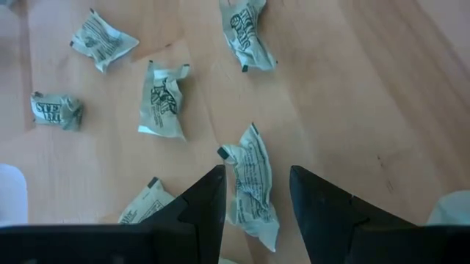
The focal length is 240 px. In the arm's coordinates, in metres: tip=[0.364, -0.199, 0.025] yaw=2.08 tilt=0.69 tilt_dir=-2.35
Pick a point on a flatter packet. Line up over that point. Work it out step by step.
Flatter packet: pixel (162, 96)
Where the gripper would land: (260, 176)
Error right in the picture ≈ -0.057 m
Error up in the picture ≈ 0.049 m
Picture right, in the arm's axes = (cos(yaw), sin(yaw)) = (cos(2.08), sin(2.08)) = (-0.487, 0.873)
Picture up, in the arm's axes = (-sin(yaw), cos(yaw)) = (-0.873, -0.487)
Move = error right × picture right + error up × picture up = -0.057 × (-0.487, 0.873) + 0.049 × (-0.873, -0.487) = (-0.015, -0.074) m
New position = tip + move = (0.364, -0.199) + (-0.015, -0.074) = (0.349, -0.273) m
Distance to move = √((-0.015)² + (-0.074)²) = 0.076 m
Lined up to begin with (within 0.02 m)? 0.076 ≥ 0.02, so no
